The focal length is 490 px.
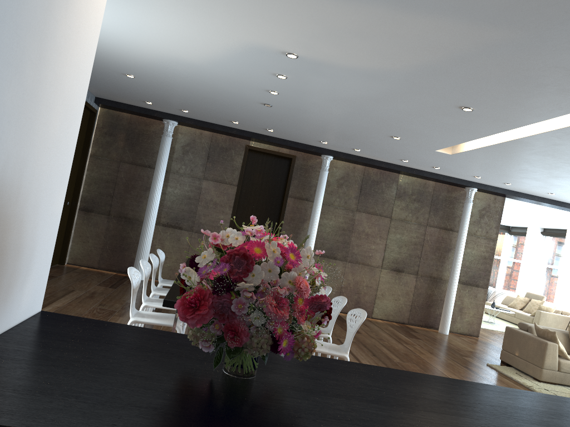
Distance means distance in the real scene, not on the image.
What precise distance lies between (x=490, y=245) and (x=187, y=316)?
31.5ft

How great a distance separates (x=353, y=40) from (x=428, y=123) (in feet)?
7.70

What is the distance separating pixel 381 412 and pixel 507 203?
1129 centimetres

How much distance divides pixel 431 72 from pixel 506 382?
4490 mm

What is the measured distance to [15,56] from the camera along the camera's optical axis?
1.33 m

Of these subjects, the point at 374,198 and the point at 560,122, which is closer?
the point at 560,122

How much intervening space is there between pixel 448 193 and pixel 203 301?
358 inches

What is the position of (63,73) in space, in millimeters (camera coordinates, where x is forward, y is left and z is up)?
(1705, 764, 486)

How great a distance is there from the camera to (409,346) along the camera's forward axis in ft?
25.2

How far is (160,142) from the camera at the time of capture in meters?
9.11

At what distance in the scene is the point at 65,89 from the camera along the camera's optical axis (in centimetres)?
175

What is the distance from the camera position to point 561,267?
47.0 feet

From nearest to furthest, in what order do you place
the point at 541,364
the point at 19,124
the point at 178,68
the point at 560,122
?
the point at 19,124 → the point at 560,122 → the point at 178,68 → the point at 541,364

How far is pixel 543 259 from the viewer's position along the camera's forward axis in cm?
1571

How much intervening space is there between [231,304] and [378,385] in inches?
29.9

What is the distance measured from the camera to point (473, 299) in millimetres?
9966

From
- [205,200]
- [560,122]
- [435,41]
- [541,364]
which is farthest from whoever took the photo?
[205,200]

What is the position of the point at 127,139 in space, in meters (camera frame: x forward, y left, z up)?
(9.02, 2.88, 1.36)

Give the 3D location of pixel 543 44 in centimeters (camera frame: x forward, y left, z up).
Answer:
(331, -173, 113)

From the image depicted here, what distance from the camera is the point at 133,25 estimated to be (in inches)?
179

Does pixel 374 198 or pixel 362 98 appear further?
pixel 374 198

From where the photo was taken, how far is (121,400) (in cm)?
129

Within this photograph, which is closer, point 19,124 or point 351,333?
point 19,124
